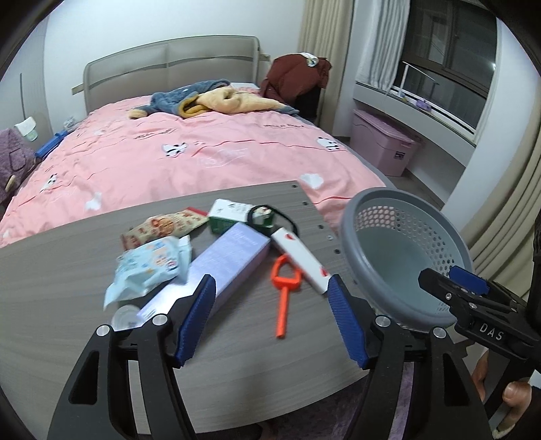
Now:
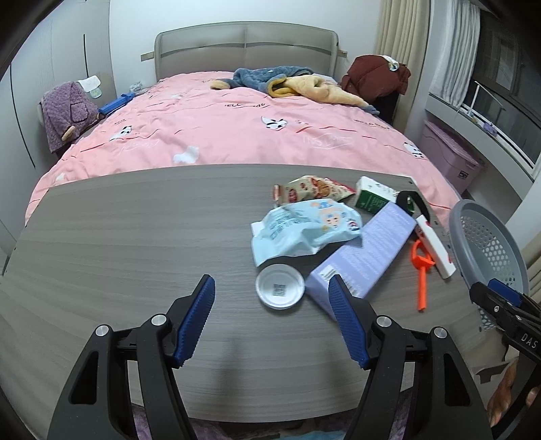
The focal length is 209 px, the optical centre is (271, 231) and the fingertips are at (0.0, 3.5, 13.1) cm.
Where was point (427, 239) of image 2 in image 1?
[289, 254]
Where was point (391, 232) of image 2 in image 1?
[227, 260]
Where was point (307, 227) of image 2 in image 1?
[132, 274]
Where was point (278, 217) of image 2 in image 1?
[120, 266]
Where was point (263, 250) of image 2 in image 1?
[108, 297]
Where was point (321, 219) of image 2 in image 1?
[152, 261]
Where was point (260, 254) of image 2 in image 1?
[107, 300]
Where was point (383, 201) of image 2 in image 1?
[231, 224]
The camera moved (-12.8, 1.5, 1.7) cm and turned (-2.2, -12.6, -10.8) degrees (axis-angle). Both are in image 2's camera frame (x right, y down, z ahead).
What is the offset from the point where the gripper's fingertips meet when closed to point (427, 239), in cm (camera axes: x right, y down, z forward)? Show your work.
Same point in image 1: (289, 254)
Lens distortion: too large to triangulate
Depth by eye ≈ 20.3 cm
Right of the camera ≈ 19.2 cm
Down from the camera ≈ 1.0 cm
From the fingertips = (right, down, depth) - fingertips = (19.2, 1.0, 20.3) - (0.0, 3.5, 13.1) = (19.2, -2.5, 7.2) cm
Would the fingertips close on that exact spot? no
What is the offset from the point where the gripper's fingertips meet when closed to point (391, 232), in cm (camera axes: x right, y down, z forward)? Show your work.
Same point in image 1: (227, 260)
Lens distortion: too large to triangulate
Depth by eye ≈ 19.0 cm
Right of the camera ≈ 12.4 cm
Down from the camera ≈ 0.1 cm
From the fingertips = (right, down, depth) - fingertips = (12.4, 0.1, 19.0) - (0.0, 3.5, 13.1) = (12.4, -3.4, 5.9) cm
Would the fingertips close on that exact spot? no
